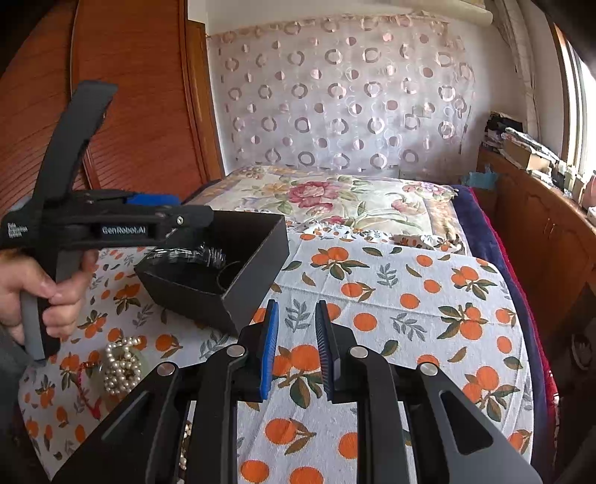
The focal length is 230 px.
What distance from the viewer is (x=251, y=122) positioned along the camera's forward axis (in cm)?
192.2

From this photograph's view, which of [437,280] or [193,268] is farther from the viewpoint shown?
[193,268]

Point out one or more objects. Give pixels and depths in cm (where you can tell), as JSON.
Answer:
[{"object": "pearl necklace", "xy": [121, 362]}, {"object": "orange-print cloth", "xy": [410, 298], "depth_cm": 21.1}]

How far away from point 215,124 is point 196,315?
2.346 meters

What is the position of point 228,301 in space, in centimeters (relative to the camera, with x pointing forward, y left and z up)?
(16.7, 5.2, -3.8)

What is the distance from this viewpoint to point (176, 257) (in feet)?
0.832

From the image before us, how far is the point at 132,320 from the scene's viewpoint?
21.2 cm

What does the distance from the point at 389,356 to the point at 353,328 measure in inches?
1.70

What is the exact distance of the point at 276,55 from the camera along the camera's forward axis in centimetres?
146.0

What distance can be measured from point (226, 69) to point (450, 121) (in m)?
2.080

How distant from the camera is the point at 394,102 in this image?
1467mm

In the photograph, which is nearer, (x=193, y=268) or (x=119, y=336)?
(x=119, y=336)

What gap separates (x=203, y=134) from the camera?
3.971 ft

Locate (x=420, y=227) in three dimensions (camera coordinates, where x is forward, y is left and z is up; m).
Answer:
(0.795, -0.478, 0.093)

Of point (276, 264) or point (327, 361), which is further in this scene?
point (276, 264)

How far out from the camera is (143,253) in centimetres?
32.7

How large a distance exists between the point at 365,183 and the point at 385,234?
19.78 inches

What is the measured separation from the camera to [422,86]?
1.280 m
